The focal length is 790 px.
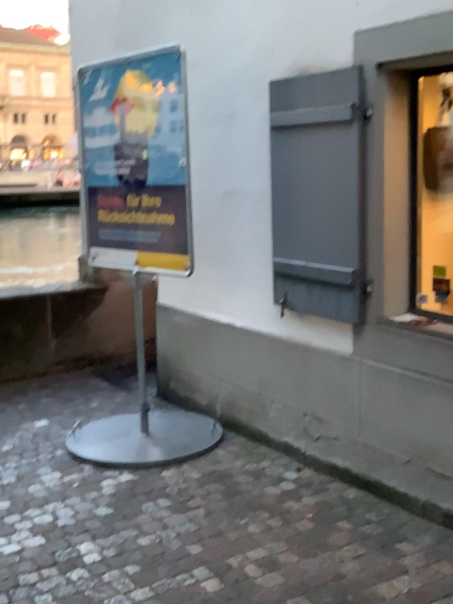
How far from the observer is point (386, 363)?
3756 mm

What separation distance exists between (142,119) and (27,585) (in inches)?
100

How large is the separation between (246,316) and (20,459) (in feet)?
5.07

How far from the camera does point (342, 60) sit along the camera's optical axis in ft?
12.3

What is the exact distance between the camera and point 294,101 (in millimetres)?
3979

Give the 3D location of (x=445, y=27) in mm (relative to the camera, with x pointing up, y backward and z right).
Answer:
(1132, -3240, 905)

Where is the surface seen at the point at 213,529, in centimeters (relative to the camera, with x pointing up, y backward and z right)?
(-100, -353, -6)

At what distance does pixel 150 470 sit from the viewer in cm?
431

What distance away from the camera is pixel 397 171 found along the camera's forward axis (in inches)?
147

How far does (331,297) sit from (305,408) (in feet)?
2.23

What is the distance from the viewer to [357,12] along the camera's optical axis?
3.62m

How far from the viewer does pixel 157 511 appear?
375cm

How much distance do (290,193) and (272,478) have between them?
1.47 m

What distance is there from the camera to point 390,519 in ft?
12.0

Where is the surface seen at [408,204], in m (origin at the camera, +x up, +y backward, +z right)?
(0.47, -3.81, 0.87)

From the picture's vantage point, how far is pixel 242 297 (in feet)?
15.6
